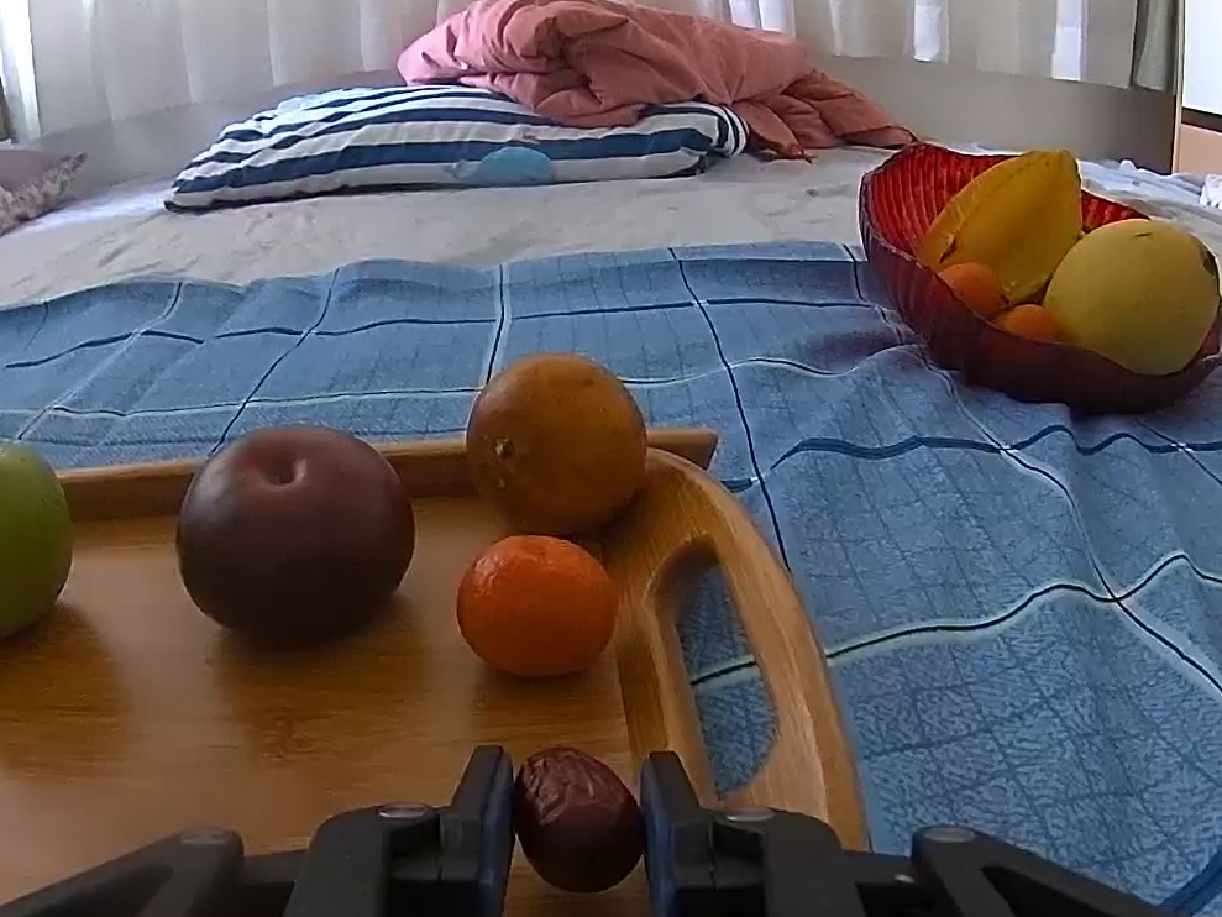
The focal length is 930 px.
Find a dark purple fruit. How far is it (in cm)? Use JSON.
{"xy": [295, 530], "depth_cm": 21.7}
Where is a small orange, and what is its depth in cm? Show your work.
Position in the image: (536, 602)
Edge pixels: (456, 606), (615, 606)
Apparent size = 615 - 456 = 159 px
True size: about 3.7 cm
Depth = focal length * true size / apparent size = 930 * 3.7 / 159 = 21.6 cm
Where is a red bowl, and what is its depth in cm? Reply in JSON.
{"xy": [913, 184], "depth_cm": 48.1}
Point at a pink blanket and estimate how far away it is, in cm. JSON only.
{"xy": [585, 62], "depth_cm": 97.2}
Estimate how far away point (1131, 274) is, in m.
0.353
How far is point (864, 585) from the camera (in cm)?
25.2
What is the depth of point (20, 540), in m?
0.221
